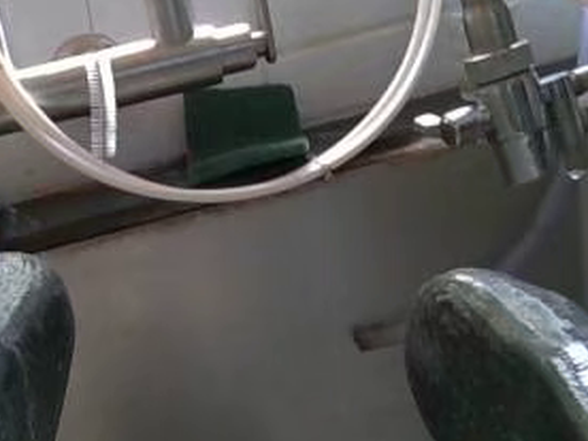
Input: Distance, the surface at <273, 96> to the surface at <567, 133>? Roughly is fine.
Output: 186 mm
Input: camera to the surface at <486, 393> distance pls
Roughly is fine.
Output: 87 mm
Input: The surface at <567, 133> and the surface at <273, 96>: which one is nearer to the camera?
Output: The surface at <567, 133>
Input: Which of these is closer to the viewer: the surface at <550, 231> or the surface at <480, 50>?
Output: The surface at <480, 50>
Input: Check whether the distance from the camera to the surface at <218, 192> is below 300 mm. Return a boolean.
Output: False
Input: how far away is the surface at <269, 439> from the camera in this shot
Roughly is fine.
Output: 496 mm
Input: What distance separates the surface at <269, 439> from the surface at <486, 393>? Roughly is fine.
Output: 425 mm
